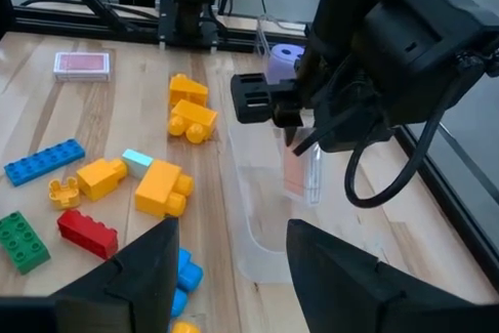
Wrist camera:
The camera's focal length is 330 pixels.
[request] The blue brick seen at (x=65, y=153) lands on which side, left or right, if the image is flipped side-to-side? Return JSON.
[reply] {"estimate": "right"}
[request] If the yellow brick seen at (x=165, y=188) is the target, which direction of camera turn would worsen the aim, left or right? Return JSON.
[reply] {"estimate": "right"}
[request] If the blue brick seen at (x=65, y=153) stays put and the yellow brick seen at (x=165, y=188) is nudged sideways toward it, is the yellow brick seen at (x=165, y=188) nudged right or left? Return JSON.
[reply] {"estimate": "left"}
